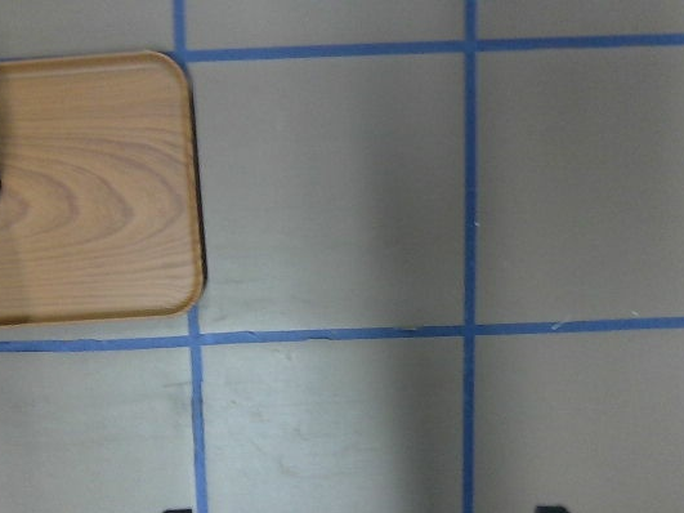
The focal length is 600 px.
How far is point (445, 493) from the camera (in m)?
0.540
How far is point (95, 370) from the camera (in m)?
0.530
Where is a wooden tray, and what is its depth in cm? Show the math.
Position in the image: (92, 235)
Edges: (36, 61), (52, 320)
Size in pixels = sqrt((52 - 36)**2 + (320 - 61)**2) = 259 px
Actual size ~ 21.8 cm
Depth = focal length * actual size / size in pixels = 600 * 21.8 / 259 = 50.5 cm
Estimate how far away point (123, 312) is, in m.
0.519
